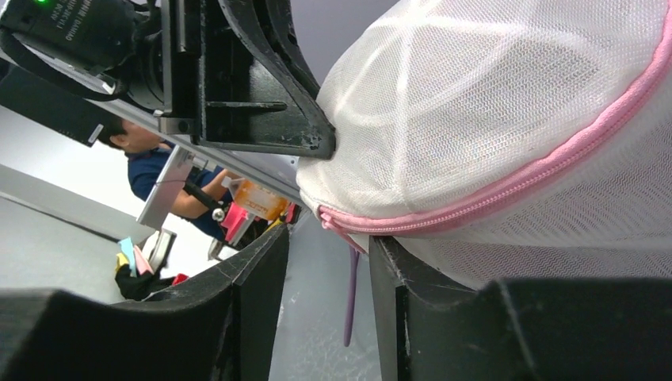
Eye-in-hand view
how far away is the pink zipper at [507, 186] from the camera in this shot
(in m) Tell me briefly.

Depth: 0.104 meters.

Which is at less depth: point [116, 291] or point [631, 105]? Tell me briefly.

Point [631, 105], it seems.

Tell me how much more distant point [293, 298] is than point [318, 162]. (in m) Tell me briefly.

0.567 meters more distance.

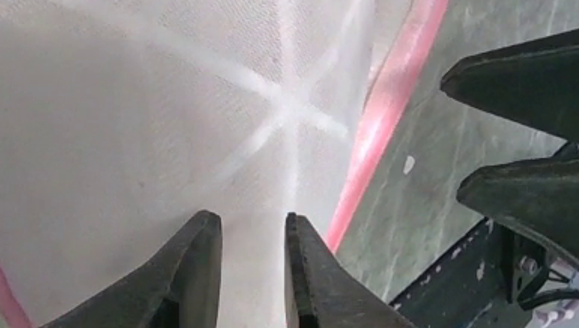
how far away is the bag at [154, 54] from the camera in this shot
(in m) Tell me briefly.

Depth: 0.138 meters.

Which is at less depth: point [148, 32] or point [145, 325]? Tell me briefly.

Point [145, 325], it seems.

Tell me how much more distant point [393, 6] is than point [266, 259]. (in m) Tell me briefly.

0.063 meters more distance.

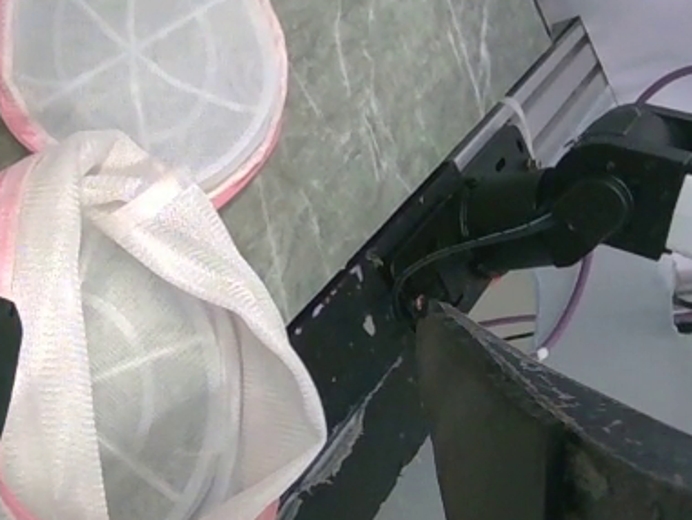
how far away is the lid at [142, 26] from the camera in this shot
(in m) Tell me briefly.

Depth: 0.362 meters.

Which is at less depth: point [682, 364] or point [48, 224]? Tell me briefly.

Point [48, 224], it seems.

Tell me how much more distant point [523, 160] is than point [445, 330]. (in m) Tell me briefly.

0.473 meters more distance.

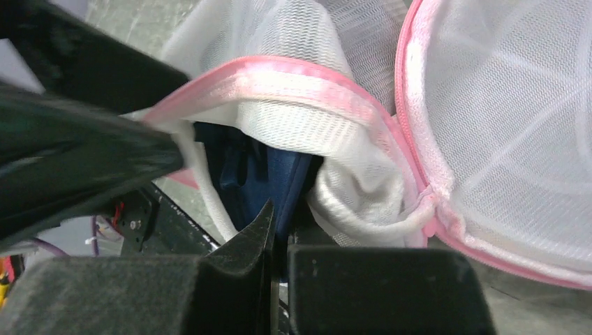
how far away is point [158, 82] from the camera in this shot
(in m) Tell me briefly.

Depth: 0.179 meters.

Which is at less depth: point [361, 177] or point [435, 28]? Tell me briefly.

Point [361, 177], it seems.

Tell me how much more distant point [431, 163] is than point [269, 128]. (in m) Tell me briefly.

0.039 meters more distance.

